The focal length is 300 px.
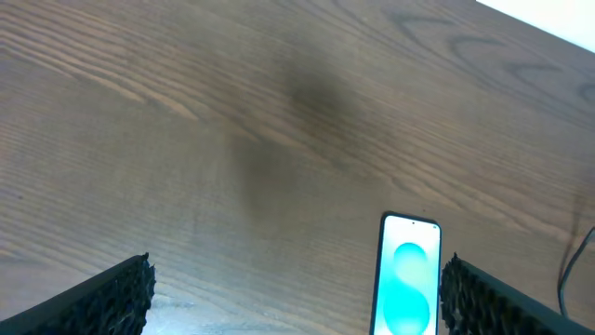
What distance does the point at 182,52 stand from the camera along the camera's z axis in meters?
0.35

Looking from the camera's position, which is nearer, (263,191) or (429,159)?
(263,191)

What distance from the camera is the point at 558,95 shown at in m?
0.47

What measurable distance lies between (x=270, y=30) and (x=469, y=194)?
0.33 meters

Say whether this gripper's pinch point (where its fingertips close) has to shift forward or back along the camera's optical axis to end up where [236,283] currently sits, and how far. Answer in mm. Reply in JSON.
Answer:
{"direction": "forward", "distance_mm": 209}

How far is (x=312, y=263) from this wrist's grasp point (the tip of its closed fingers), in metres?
0.24

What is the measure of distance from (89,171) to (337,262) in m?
0.27

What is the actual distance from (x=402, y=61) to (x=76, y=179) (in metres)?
0.41

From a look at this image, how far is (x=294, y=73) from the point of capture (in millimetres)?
377

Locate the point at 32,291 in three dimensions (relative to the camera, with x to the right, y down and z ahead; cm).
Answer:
(-23.9, 11.0, 26.7)

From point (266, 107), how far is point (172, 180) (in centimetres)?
13.4

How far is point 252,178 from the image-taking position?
33.4 centimetres

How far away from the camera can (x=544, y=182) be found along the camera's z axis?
0.42 m

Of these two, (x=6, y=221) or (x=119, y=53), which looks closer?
(x=6, y=221)

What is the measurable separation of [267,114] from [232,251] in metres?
0.16

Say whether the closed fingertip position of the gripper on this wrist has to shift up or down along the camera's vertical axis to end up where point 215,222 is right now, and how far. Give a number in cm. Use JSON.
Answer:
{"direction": "down", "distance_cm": 2.3}

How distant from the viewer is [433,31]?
1.465 ft

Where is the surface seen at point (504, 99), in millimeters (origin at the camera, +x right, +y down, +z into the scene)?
(304, -102, 444)

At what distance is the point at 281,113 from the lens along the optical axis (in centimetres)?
36.0

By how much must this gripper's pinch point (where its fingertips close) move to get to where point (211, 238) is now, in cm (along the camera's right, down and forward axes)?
(-9.0, 3.9, 21.4)

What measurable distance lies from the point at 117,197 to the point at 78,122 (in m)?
0.09

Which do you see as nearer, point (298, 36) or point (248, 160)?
point (248, 160)

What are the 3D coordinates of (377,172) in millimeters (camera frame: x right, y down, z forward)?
(95, 6, 369)

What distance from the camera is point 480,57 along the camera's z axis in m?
0.45

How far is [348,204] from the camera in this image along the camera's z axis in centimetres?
35.0

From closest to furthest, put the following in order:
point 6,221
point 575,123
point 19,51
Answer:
point 6,221 < point 19,51 < point 575,123

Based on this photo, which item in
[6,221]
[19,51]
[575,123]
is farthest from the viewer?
[575,123]
